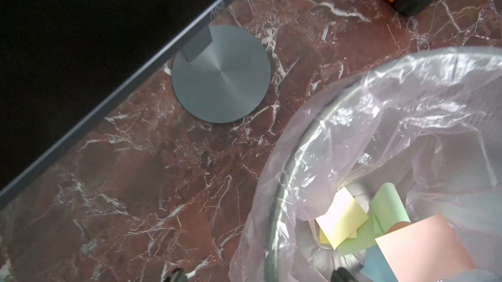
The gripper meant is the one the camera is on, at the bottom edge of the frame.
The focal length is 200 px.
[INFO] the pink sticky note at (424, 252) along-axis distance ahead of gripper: 8 cm
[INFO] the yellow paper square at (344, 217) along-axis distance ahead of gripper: 16 cm
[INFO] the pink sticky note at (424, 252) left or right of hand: Right
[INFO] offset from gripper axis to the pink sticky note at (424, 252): Right: 17 cm, down: 8 cm
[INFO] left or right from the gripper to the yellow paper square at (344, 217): Right
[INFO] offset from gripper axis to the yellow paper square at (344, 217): Right: 12 cm, down: 10 cm
